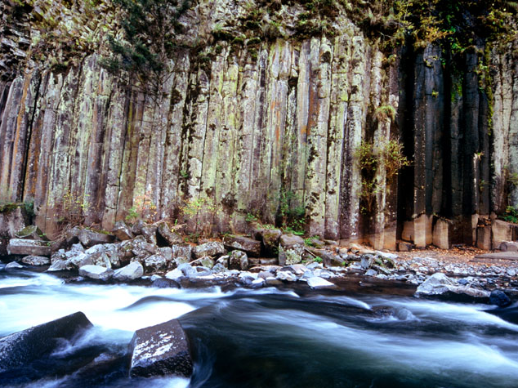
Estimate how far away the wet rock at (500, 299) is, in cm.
399.6
